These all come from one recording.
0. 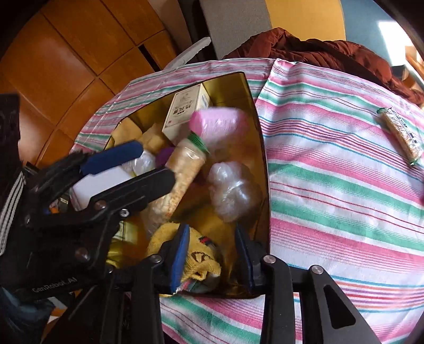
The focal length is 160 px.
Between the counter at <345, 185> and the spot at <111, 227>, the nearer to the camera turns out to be the spot at <111, 227>.
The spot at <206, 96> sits 23.3 centimetres from the camera.
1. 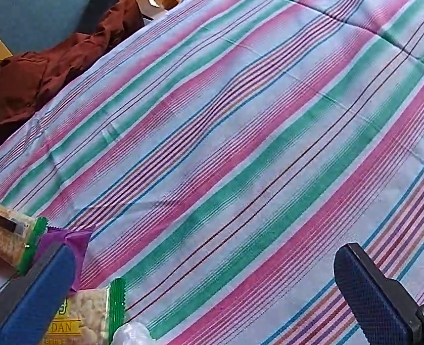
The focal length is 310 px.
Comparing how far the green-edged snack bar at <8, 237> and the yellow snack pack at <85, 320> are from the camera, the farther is the green-edged snack bar.
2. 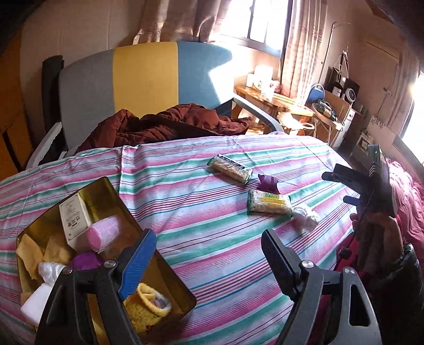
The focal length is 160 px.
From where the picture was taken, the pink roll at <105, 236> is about 18.7 centimetres away.
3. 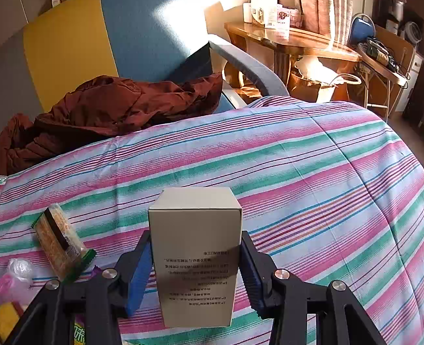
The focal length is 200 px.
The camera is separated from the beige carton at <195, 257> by 10.0 centimetres.
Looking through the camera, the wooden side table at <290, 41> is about 61.8 centimetres away.
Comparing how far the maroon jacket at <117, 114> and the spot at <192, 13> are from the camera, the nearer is the maroon jacket at <117, 114>.
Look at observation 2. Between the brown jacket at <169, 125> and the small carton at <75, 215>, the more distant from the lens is the brown jacket.
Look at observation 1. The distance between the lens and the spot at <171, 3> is 117.5 centimetres.
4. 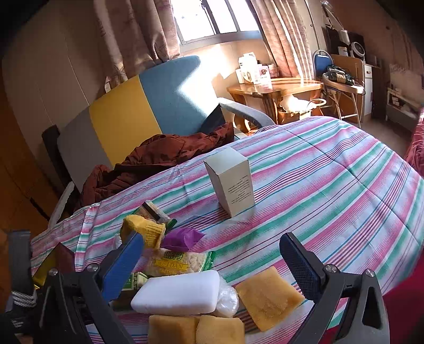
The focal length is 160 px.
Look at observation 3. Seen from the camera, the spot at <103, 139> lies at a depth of 33.0 centimetres.
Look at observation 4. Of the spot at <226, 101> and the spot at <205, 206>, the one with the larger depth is the spot at <226, 101>.
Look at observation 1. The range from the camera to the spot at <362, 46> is 25.3 centimetres.
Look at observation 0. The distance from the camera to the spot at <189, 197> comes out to 19.0 centimetres.
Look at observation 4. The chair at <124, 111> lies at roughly 77.9 centimetres from the camera.
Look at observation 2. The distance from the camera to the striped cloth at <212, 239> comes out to 27.1 centimetres.
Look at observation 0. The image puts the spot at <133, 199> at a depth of 7.7 centimetres.
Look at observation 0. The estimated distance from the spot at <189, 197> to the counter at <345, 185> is 18.2 centimetres.
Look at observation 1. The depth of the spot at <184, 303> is 19.3 centimetres.
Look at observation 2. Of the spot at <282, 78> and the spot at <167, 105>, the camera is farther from the spot at <282, 78>.
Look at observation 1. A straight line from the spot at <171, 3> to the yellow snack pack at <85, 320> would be 128.8 centimetres long.
